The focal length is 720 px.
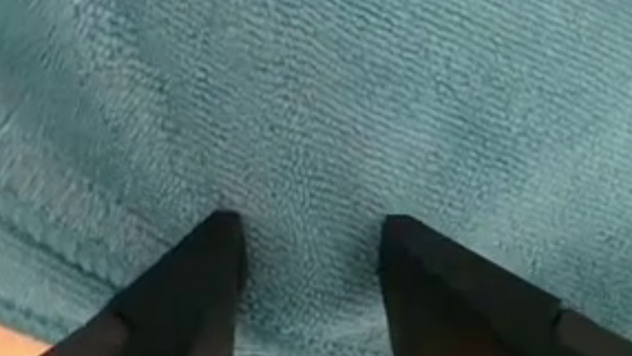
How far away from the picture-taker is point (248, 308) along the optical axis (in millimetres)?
112

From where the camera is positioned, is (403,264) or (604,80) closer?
(403,264)

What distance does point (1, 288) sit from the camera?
101 millimetres

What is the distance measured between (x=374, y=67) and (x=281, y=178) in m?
0.022

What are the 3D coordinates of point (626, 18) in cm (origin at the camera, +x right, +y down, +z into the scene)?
(5.0, -2.6, 11.9)

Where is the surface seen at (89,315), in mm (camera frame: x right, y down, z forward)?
(-34, 20, 105)

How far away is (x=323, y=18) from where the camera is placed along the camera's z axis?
4.16 inches

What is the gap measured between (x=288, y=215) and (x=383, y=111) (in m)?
0.022

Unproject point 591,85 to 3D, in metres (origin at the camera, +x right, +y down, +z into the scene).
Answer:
(0.044, -0.015, 0.120)

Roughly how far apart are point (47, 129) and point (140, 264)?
0.024m

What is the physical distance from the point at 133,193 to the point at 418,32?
50 mm

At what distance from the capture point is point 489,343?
0.073 meters

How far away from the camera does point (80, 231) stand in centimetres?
10.3

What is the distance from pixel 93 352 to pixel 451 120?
7.0 centimetres

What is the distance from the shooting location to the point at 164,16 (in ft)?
0.328

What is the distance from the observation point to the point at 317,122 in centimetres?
10.9

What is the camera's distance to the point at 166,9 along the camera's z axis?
0.100 meters

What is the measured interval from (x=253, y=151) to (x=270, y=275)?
0.020 meters

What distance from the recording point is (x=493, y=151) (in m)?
0.118
